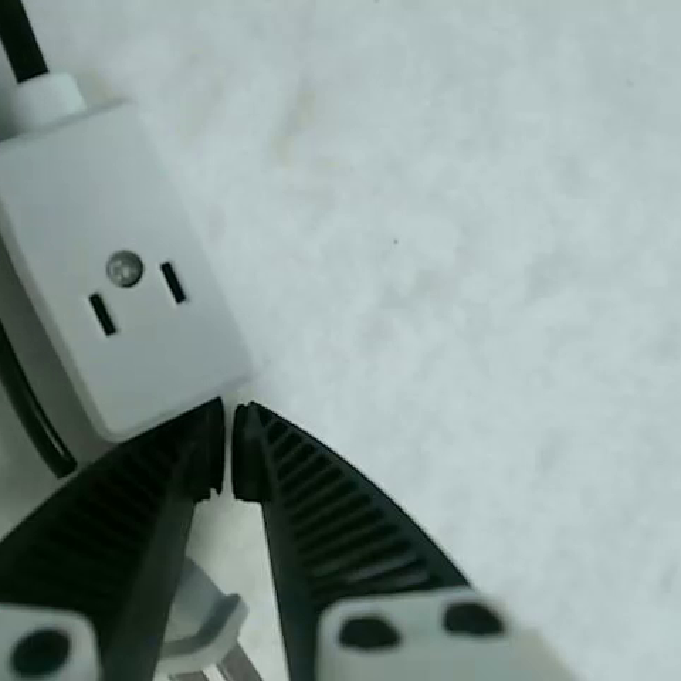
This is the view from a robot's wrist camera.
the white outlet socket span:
52 mm
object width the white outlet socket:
29 mm
